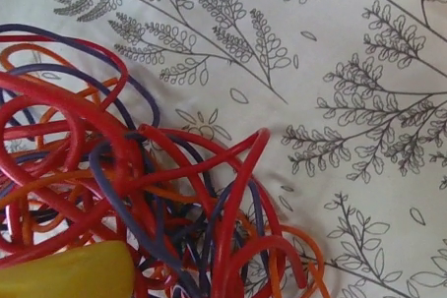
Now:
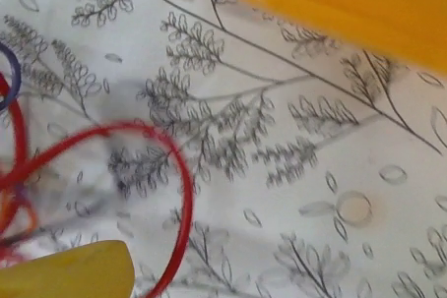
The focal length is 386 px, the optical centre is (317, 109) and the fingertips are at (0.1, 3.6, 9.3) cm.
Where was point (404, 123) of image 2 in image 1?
out of view
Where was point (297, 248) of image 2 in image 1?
out of view
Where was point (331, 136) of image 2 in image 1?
out of view
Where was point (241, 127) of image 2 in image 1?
[426, 126]
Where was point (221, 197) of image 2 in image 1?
[389, 190]
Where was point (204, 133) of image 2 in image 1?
[386, 125]
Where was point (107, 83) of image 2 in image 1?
[297, 59]
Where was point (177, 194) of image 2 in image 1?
[346, 179]
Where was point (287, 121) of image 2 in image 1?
out of view
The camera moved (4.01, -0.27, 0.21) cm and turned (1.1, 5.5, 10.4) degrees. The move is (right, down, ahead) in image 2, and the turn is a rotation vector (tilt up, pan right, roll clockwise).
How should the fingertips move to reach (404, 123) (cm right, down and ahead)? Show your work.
Same point in image 1: out of view, so can't triangulate
Depth by eye: about 9.9 cm
Right of the camera = (x - centre x) * depth / focal length = (404 - 317) * 9.9 / 386 = 2.2 cm
Down from the camera = (y - centre y) * depth / focal length = (123 - 109) * 9.9 / 386 = 0.4 cm
Offset = (right, down, depth) - fingertips = (2.2, 0.4, 9.9) - (0.1, 3.6, 9.3) = (2.1, -3.2, 0.6) cm
Is that point where the fingertips would close? no
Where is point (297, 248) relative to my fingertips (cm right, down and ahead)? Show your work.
Same point in image 1: out of view, so can't triangulate
Depth by eye: about 10.4 cm
Right of the camera = (x - centre x) * depth / focal length = (297 - 317) * 10.4 / 386 = -0.5 cm
Down from the camera = (y - centre y) * depth / focal length = (248 - 109) * 10.4 / 386 = 3.7 cm
Offset = (right, down, depth) - fingertips = (-0.5, 3.7, 10.4) - (0.1, 3.6, 9.3) = (-0.6, 0.1, 1.1) cm
Is that point where the fingertips would close? maybe
